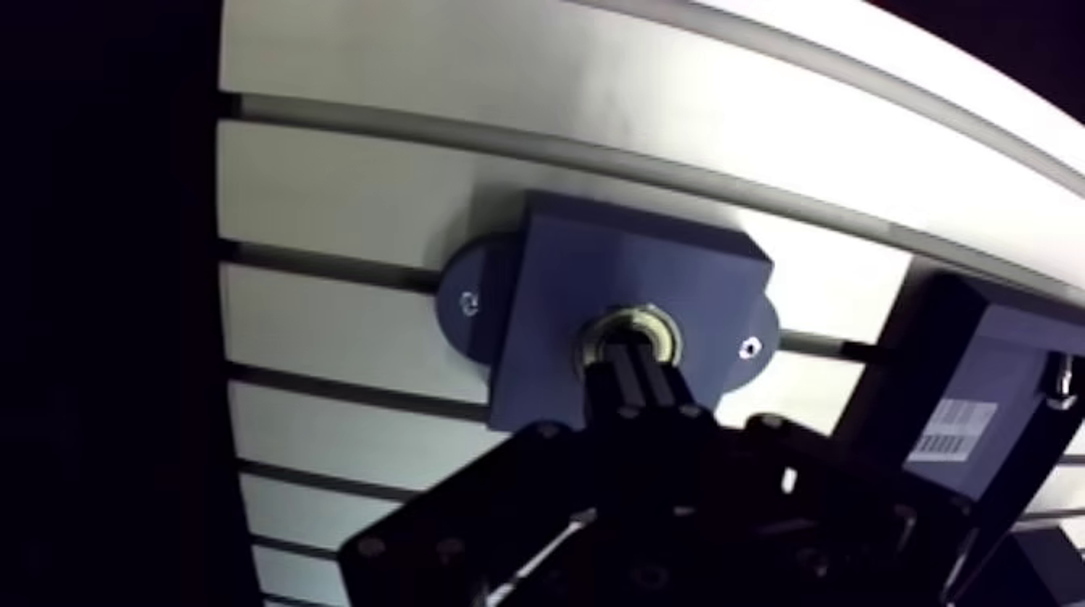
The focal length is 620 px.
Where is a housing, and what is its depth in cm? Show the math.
Position in the image: (557, 291)
Opposite edges: (437, 320), (765, 287)
Size in pixels = sqrt((765 - 437)**2 + (320 - 287)**2) = 330 px
Actual size ~ 10.3 cm
Depth = focal length * actual size / size in pixels = 620 * 10.3 / 330 = 19.4 cm
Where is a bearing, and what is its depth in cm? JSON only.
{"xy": [633, 336], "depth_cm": 17.7}
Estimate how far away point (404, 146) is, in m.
0.180
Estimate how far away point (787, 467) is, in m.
0.120
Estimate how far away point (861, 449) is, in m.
0.239
